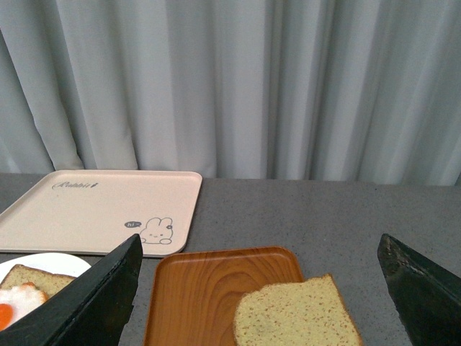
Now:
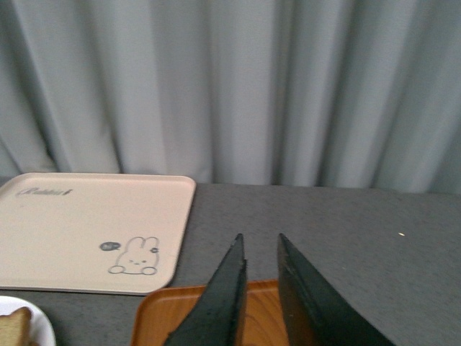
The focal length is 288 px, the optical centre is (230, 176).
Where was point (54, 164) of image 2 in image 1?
[82, 163]
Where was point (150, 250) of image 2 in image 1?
[166, 227]
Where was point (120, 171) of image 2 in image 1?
[138, 167]
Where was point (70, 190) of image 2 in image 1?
[96, 183]
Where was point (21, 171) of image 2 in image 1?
[55, 169]
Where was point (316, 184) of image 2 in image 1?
[305, 178]
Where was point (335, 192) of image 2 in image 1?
[321, 184]
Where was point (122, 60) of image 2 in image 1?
[143, 74]
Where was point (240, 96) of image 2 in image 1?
[239, 103]
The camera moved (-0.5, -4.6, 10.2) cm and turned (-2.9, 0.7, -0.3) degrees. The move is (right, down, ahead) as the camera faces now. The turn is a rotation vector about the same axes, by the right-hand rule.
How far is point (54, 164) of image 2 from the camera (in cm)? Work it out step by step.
Same point in image 1: (82, 163)
Lens distortion: small
Corrected for the turn = (82, 163) rotated by (2.9, -0.7, 0.3) degrees = (77, 147)
Shift in x = 77 - 54 = 23 px
Pixels from centre = 77 - 230 = -153 px
Depth = (focal length * move right - pixels from centre * move ahead) / shift = (288 * (-0.5) - (-153) * 10.2) / 23 = (-144 - (-1560.6)) / 23 = 1416.6 / 23 = 61.6 cm
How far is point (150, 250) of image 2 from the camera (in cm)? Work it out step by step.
Same point in image 1: (166, 227)
Lens distortion: small
Corrected for the turn = (166, 227) rotated by (2.9, -0.7, 0.3) degrees = (163, 212)
Shift in y = 212 - 250 = -38 px
Pixels from centre = 212 - 176 = 36 px
Depth = (focal length * move down - pixels from centre * move ahead) / shift = (288 * (-4.6) - 36 * 10.2) / (-38) = (-1324.8 - 367.2) / (-38) = -1692 / (-38) = 44.5 cm
